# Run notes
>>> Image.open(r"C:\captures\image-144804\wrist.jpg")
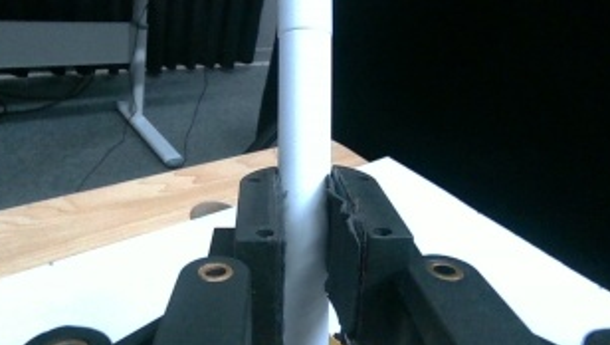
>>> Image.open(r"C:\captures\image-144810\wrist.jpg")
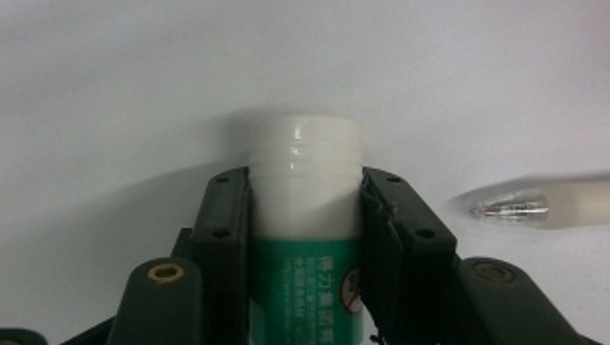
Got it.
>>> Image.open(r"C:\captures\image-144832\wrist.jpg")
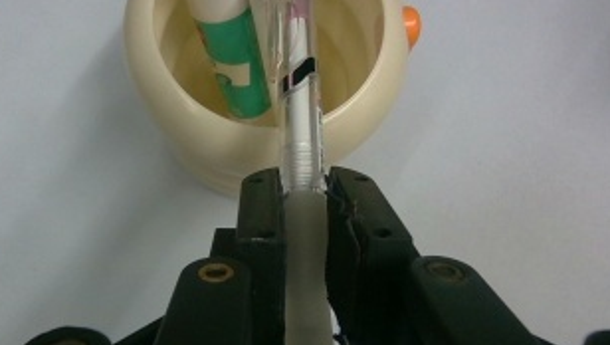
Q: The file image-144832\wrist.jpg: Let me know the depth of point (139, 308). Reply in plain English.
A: About 21.1 centimeters.
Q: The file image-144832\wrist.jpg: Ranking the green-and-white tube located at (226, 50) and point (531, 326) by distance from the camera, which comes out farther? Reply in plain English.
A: The farther one is point (531, 326).
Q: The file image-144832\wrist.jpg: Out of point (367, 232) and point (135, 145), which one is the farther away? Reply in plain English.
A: Point (135, 145) is deeper.
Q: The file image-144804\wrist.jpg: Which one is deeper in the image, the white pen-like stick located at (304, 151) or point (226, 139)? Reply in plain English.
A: Farther: point (226, 139)
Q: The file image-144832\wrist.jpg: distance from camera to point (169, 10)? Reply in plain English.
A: 15.0 centimeters from the camera.
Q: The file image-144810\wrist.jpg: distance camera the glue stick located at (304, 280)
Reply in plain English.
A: About 7.3 centimeters.
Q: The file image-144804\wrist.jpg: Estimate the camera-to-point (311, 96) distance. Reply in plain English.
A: It's about 9.6 centimeters away.
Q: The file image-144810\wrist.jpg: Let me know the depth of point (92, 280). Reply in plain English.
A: It's about 9.9 centimeters away.
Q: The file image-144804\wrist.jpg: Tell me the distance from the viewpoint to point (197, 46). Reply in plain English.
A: I'd estimate 232.2 centimeters.
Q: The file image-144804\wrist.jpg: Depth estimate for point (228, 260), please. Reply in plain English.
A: Looks like 7.2 centimeters.
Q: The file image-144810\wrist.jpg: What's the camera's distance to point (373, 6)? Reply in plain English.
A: That's 11.6 centimeters.
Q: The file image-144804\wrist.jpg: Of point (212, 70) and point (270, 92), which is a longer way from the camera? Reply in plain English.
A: Point (212, 70) is the more distant one.
